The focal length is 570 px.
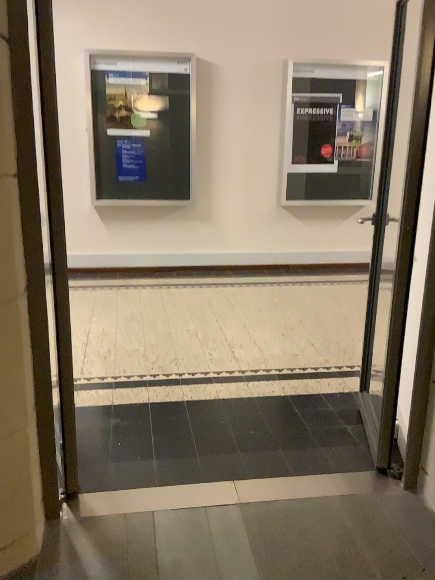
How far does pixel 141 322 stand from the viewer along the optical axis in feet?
14.8

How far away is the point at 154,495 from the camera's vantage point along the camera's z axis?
236cm

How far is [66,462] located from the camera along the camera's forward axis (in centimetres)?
228

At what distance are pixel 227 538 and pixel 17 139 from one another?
157 centimetres

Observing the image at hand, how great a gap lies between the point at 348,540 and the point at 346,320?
266cm

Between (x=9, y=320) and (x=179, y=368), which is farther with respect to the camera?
(x=179, y=368)

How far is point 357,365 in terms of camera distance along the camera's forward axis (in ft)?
12.2

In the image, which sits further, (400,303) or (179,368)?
(179,368)

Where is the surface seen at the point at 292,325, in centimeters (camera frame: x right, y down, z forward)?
(59, 28, 449)

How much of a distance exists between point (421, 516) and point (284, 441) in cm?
76

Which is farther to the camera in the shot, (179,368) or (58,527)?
(179,368)

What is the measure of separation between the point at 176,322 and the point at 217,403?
4.57 ft

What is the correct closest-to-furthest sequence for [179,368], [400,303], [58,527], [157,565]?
[157,565], [58,527], [400,303], [179,368]

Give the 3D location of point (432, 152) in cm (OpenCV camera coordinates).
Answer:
(79, -50, 209)

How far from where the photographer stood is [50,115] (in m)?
1.88

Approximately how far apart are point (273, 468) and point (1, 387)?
4.27 ft

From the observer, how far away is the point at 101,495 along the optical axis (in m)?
2.35

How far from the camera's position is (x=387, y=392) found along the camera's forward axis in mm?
2495

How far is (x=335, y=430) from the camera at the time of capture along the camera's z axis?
2.93 m

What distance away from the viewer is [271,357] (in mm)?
3854

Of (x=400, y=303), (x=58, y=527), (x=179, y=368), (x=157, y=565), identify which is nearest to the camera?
(x=157, y=565)

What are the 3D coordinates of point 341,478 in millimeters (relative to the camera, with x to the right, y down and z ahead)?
(535, 817, 2478)

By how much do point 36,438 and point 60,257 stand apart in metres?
0.65
